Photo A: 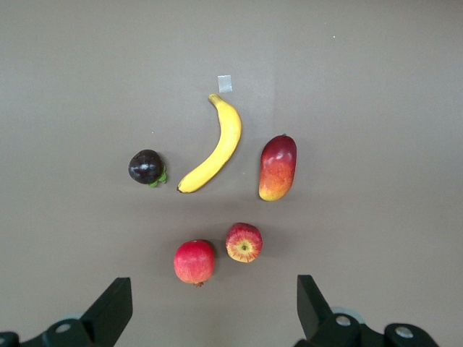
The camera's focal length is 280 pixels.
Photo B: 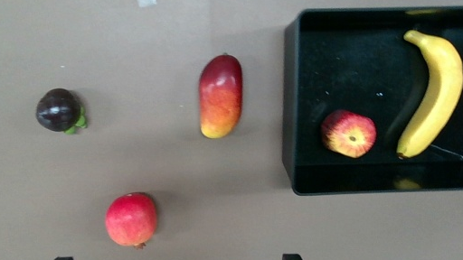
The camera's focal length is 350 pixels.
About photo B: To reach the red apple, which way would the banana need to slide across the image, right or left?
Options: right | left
left

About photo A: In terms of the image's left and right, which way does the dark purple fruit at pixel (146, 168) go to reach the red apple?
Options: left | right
right

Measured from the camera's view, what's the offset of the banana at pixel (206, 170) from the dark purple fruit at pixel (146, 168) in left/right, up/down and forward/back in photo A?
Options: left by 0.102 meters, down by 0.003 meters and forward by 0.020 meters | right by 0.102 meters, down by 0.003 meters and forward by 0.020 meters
right by 0.102 meters, down by 0.003 meters and forward by 0.020 meters

